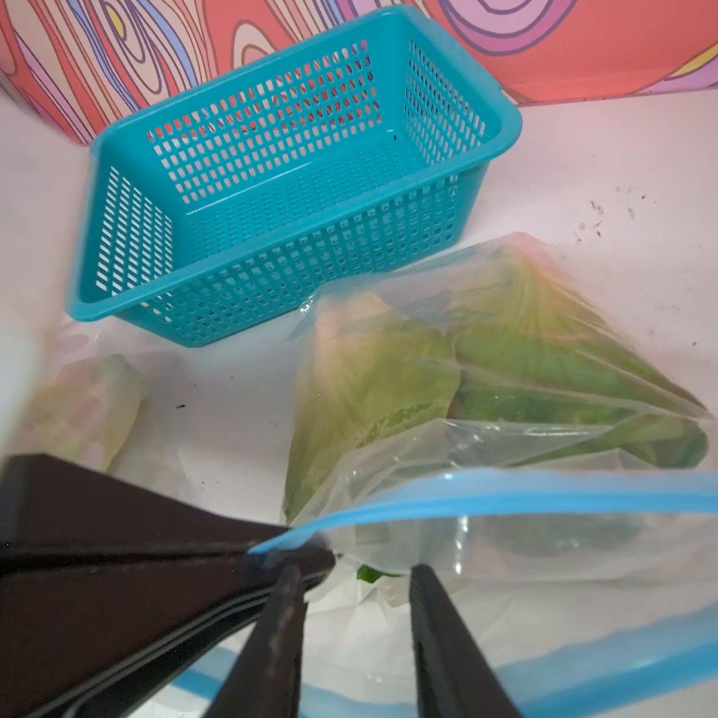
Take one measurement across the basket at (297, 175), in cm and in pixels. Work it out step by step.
Physical span ≈ 34.9 cm
Opposite edges: (77, 268), (500, 91)
Span in pixels = √((500 - 77)² + (268 - 91)²) = 459 px
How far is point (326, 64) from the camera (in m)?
0.43
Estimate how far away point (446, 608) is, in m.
0.08
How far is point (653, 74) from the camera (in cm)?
43.3
